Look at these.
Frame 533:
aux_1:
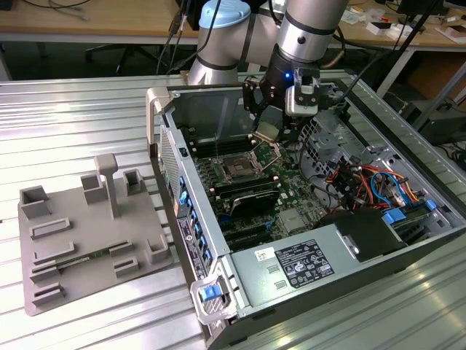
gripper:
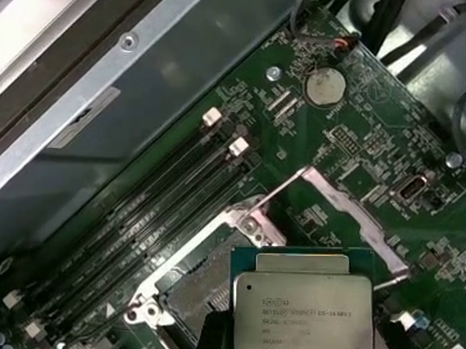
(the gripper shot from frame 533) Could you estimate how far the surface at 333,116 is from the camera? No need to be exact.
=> About 26 cm.
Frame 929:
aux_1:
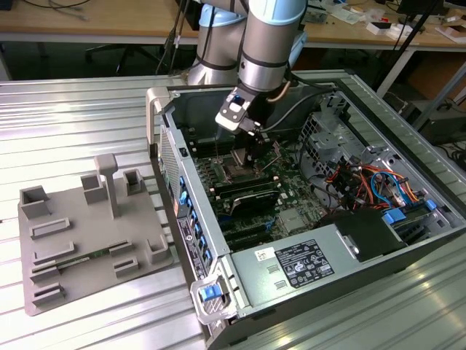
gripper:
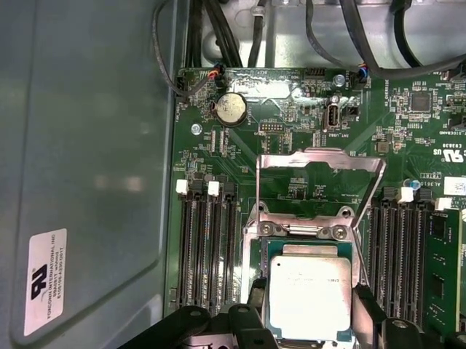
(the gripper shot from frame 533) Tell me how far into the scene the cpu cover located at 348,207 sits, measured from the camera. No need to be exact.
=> About 26 cm.
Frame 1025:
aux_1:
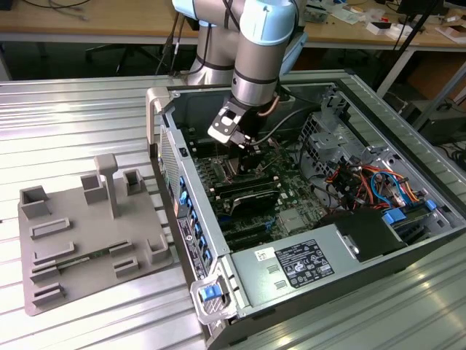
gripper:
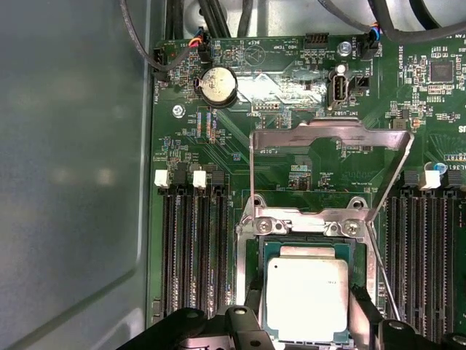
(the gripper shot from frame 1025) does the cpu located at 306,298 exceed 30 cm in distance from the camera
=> No.
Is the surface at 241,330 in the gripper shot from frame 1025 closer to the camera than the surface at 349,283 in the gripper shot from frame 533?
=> Yes.
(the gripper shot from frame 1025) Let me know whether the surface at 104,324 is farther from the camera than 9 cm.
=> Yes.
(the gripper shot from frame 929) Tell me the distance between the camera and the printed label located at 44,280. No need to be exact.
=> About 9 cm.
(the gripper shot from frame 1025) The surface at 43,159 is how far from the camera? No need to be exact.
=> About 9 cm.
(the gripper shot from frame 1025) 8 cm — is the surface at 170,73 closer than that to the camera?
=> No.
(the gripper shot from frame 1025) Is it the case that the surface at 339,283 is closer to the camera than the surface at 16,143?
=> No.
